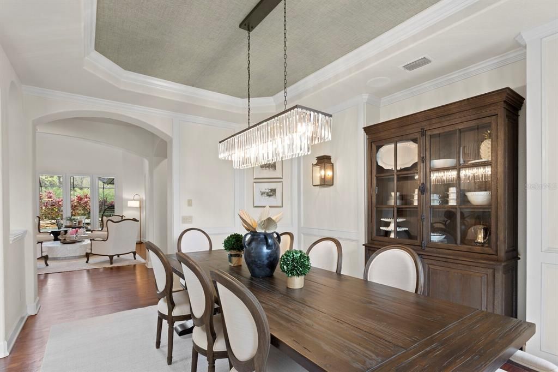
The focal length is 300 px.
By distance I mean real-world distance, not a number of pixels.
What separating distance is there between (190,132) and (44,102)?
1.70 m

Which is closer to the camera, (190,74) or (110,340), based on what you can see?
(110,340)

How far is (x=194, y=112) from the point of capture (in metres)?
4.27

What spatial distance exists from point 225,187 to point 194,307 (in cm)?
291

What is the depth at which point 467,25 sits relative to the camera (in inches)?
85.7

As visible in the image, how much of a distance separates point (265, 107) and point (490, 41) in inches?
105

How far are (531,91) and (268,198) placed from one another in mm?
3360

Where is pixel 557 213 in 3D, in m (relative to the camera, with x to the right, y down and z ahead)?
(1.95, 0.19, 2.10)

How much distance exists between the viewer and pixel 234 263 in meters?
2.61

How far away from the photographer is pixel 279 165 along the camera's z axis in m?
4.74

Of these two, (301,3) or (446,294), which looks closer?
(301,3)

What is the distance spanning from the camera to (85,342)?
107 inches

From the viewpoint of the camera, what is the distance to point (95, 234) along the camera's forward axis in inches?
303

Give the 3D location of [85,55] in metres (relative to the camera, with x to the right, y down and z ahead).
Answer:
(-1.71, -1.15, 2.66)

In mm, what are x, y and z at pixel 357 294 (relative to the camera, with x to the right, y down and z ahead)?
(466, 648, 1792)

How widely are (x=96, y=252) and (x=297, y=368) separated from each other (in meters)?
6.32

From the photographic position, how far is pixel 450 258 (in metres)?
2.61

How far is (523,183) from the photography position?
251 cm

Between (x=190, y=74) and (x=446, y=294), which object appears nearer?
(x=446, y=294)

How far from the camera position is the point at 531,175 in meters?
2.22

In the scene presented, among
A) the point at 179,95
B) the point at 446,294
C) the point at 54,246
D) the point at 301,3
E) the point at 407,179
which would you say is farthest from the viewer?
the point at 54,246

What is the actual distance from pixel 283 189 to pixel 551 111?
10.6ft

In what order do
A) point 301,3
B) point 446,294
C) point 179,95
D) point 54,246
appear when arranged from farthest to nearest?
1. point 54,246
2. point 179,95
3. point 446,294
4. point 301,3
